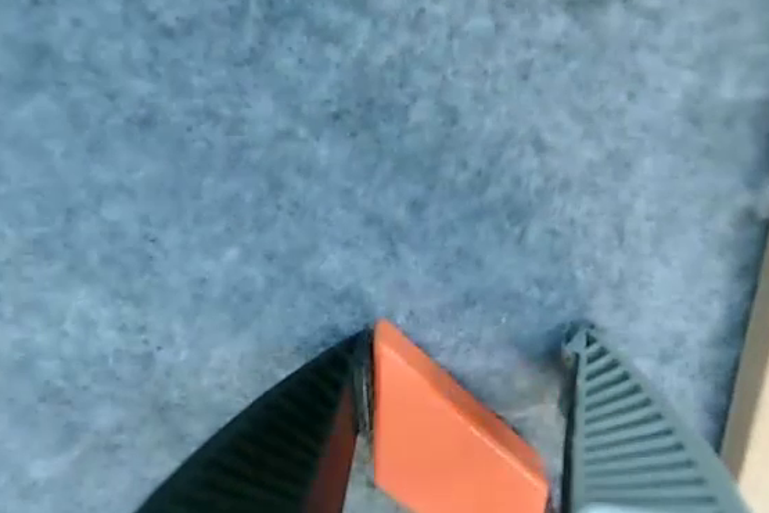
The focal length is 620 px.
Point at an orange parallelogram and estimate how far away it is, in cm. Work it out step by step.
Position in the image: (452, 462)
Opposite edges: (406, 507), (489, 412)
Size in pixels = sqrt((489 - 406)**2 + (507 - 412)**2) = 126 px
Actual size ~ 2.6 cm
Distance from the camera = focal length * actual size / size in pixels = 620 * 2.6 / 126 = 12.8 cm
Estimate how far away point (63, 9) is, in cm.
9.4
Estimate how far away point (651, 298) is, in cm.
11.3
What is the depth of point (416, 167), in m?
0.103
